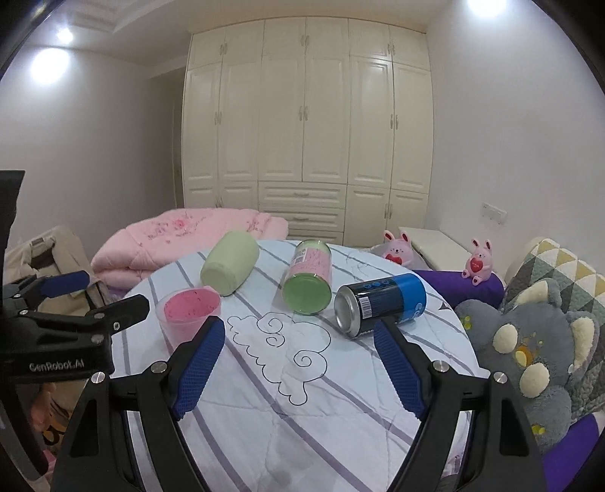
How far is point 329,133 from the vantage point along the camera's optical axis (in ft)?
5.86

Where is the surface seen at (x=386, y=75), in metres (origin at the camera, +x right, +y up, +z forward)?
(0.781, 1.639, 1.490)

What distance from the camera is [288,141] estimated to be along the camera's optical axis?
1844 mm

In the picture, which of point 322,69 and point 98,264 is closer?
point 98,264

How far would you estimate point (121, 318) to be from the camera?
109mm

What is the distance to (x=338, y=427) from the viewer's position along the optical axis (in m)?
0.16

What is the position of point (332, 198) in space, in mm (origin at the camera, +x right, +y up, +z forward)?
(297, 538, 2010)

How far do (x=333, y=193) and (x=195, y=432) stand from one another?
6.639ft

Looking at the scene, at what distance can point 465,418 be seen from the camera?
0.14 m

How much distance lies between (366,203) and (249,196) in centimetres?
107.2

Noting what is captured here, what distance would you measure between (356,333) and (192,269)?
33.0 cm

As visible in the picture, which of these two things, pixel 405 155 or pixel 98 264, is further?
pixel 405 155

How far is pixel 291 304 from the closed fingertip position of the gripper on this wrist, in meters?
0.18

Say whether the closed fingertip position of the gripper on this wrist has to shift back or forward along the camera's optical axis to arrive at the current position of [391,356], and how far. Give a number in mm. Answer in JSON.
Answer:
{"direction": "back", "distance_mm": 39}

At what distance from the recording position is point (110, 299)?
69.1 centimetres

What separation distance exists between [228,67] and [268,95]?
0.54 meters

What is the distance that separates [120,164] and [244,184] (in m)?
1.69

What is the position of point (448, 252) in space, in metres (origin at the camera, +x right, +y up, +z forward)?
(0.932, 0.043, 1.240)

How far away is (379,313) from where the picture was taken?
0.25 m

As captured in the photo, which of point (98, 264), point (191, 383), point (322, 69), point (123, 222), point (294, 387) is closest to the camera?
point (191, 383)

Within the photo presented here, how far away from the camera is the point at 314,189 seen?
199.1 cm

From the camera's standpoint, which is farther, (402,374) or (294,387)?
(294,387)

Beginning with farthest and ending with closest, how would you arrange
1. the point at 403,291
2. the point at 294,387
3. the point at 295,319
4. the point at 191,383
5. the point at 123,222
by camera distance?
1. the point at 123,222
2. the point at 295,319
3. the point at 403,291
4. the point at 294,387
5. the point at 191,383

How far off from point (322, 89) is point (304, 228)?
1.30 metres

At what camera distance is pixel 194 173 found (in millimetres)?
2015

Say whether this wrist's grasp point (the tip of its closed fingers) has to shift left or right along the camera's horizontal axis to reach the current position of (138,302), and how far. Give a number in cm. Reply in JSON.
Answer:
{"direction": "left", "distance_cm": 10.7}

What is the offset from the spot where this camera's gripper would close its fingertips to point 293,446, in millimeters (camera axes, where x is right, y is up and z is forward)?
(-5, -111, 12)
